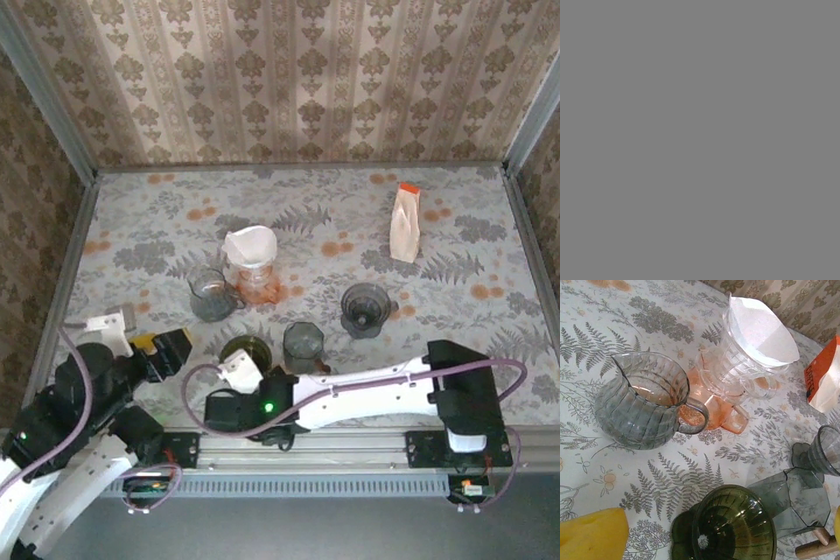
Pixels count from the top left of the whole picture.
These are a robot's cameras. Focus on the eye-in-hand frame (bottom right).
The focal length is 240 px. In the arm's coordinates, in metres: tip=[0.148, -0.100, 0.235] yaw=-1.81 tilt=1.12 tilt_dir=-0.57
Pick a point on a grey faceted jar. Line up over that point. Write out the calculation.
Grey faceted jar: at (796, 499)
Where the gripper would land: (610, 559)
Error right in the image ≈ 0.187 m
Error up in the image ≈ 0.066 m
Image right, in the arm's axes = (cos(yaw), sin(yaw)) = (cos(-1.81), sin(-1.81)) = (-0.237, -0.972)
Image up, in the arm's axes = (-sin(yaw), cos(yaw)) = (0.972, -0.237)
Move = error right × image right + error up × image up = 0.187 × (-0.237, -0.972) + 0.066 × (0.972, -0.237) = (0.020, -0.197) m
Target = tip + move = (0.148, -0.100) + (0.020, -0.197) = (0.168, -0.297) m
Length of the move = √(0.020² + (-0.197)²) = 0.198 m
Lined up before the move (within 0.02 m)? 0.198 ≥ 0.02, so no
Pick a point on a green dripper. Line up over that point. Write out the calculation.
Green dripper: at (733, 534)
Where the gripper would land: (610, 559)
Error right in the image ≈ 0.134 m
Error up in the image ≈ 0.031 m
Image right, in the arm's axes = (cos(yaw), sin(yaw)) = (cos(-1.81), sin(-1.81)) = (-0.237, -0.972)
Image up, in the arm's axes = (-sin(yaw), cos(yaw)) = (0.972, -0.237)
Move = error right × image right + error up × image up = 0.134 × (-0.237, -0.972) + 0.031 × (0.972, -0.237) = (-0.002, -0.138) m
Target = tip + move = (0.148, -0.100) + (-0.002, -0.138) = (0.146, -0.238) m
Length of the move = √((-0.002)² + (-0.138)²) = 0.138 m
Lined up before the move (within 0.02 m)? 0.138 ≥ 0.02, so no
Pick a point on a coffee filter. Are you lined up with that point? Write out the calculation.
Coffee filter: at (762, 333)
Where the gripper would land: (610, 559)
Error right in the image ≈ 0.083 m
Error up in the image ≈ 0.229 m
Image right, in the arm's axes = (cos(yaw), sin(yaw)) = (cos(-1.81), sin(-1.81)) = (-0.237, -0.972)
Image up, in the arm's axes = (-sin(yaw), cos(yaw)) = (0.972, -0.237)
Move = error right × image right + error up × image up = 0.083 × (-0.237, -0.972) + 0.229 × (0.972, -0.237) = (0.203, -0.135) m
Target = tip + move = (0.148, -0.100) + (0.203, -0.135) = (0.351, -0.235) m
Length of the move = √(0.203² + (-0.135)²) = 0.244 m
Lined up (within 0.02 m)? 0.244 ≥ 0.02, so no
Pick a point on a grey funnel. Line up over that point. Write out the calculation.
Grey funnel: at (834, 453)
Where the gripper would land: (610, 559)
Error right in the image ≈ 0.364 m
Error up in the image ≈ 0.194 m
Image right, in the arm's axes = (cos(yaw), sin(yaw)) = (cos(-1.81), sin(-1.81)) = (-0.237, -0.972)
Image up, in the arm's axes = (-sin(yaw), cos(yaw)) = (0.972, -0.237)
Move = error right × image right + error up × image up = 0.364 × (-0.237, -0.972) + 0.194 × (0.972, -0.237) = (0.102, -0.400) m
Target = tip + move = (0.148, -0.100) + (0.102, -0.400) = (0.250, -0.500) m
Length of the move = √(0.102² + (-0.400)²) = 0.413 m
Lined up before the move (within 0.02 m)? 0.413 ≥ 0.02, so no
